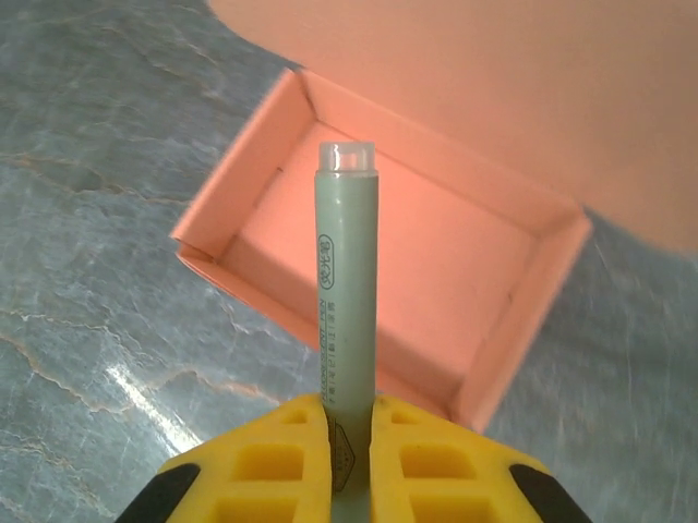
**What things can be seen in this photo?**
A pale grey-green pen held by yellow gripper fingers, and an open pinkish-orange box on a grey marbled surface.

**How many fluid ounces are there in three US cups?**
Three US cups contain 24 US fluid ounces.

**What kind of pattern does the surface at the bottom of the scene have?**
Marble-like veins

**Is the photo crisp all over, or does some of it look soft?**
Somewhat soft and slightly hazy

**how far is it the thin grey stick @ (x=346, y=272) to the surface at (x=38, y=63)**
approx. 31.4 cm

